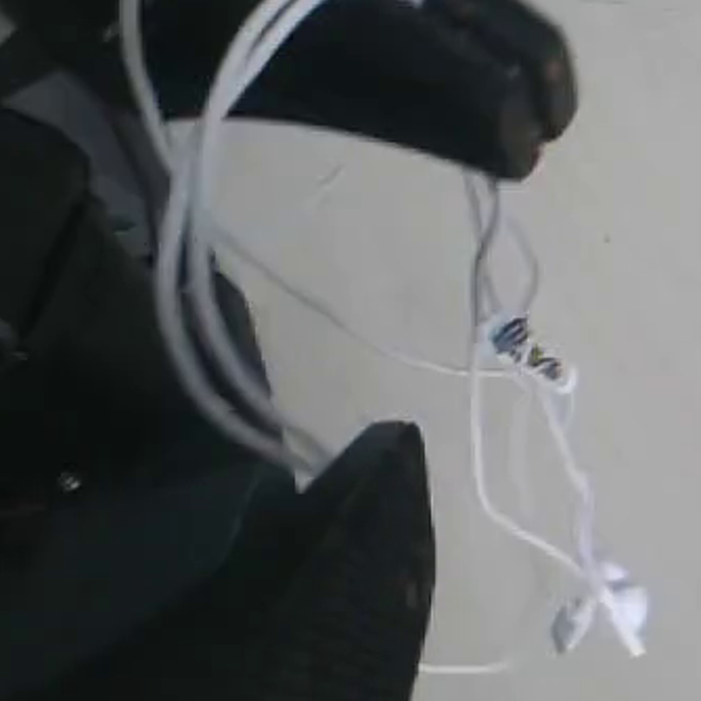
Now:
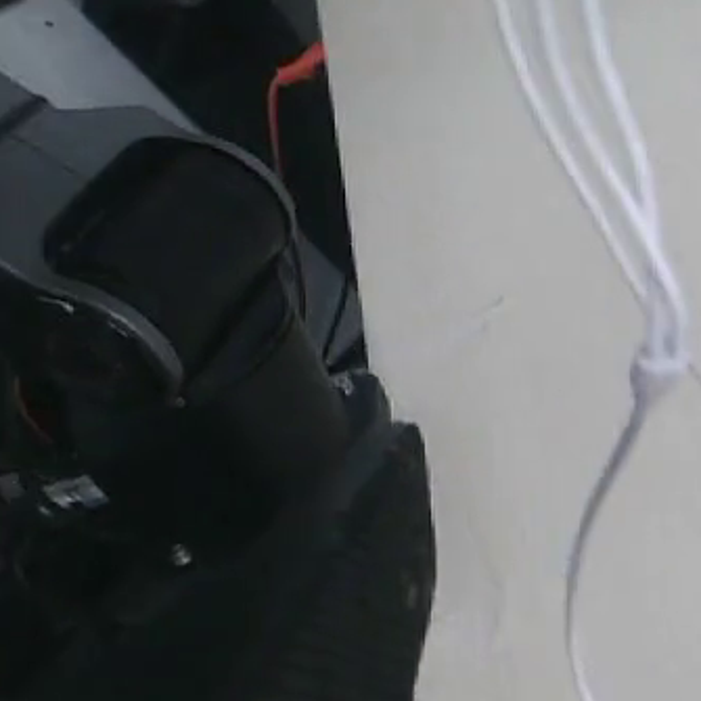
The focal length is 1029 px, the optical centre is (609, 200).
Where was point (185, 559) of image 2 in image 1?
[74, 485]
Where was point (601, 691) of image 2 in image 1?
[489, 515]
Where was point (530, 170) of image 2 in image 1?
hidden
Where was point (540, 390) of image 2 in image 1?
[388, 254]
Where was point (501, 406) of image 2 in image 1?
[353, 278]
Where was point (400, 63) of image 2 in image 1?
out of view
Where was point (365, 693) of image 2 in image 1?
on the gripper
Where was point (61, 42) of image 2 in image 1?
out of view
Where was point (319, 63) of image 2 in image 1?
out of view
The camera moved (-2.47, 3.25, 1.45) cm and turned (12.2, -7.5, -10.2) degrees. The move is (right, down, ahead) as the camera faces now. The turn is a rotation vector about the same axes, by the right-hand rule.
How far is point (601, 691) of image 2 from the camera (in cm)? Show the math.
Match in image 1: (489, 515)
Lens distortion: small
Corrected for the turn = (489, 515) rotated by (-12.2, 7.5, 10.2) degrees = (540, 752)
Shift in x = 540 - 601 = -61 px
Pixels from centre = 540 - 609 = -69 px
Depth = (focal length * move right - pixels from centre * move ahead) / shift = (1029 * (-2.47) - (-69) * 1.45) / (-61) = (-2541.63 - (-100.05)) / (-61) = -2441.58 / (-61) = 40.0 cm
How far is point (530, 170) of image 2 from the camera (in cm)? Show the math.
Match in image 1: hidden, so can't triangulate
Depth by eye ≈ 67.7 cm
